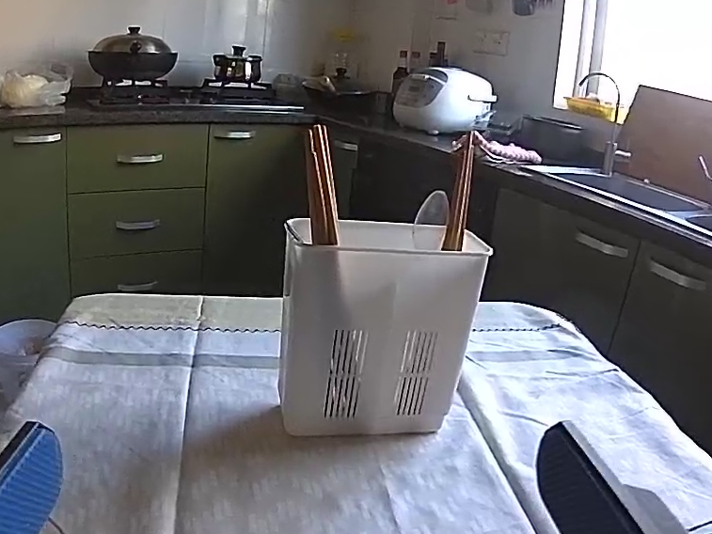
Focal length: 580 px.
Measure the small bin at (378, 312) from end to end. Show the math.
True size ≈ 16.5 cm
Endpoints: (378, 433), (390, 223)
Size in the image = √((390 − 378)² + (433 − 223)²) = 210 px
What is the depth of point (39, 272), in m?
1.763
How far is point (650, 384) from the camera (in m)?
0.958
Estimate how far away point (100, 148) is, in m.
1.715
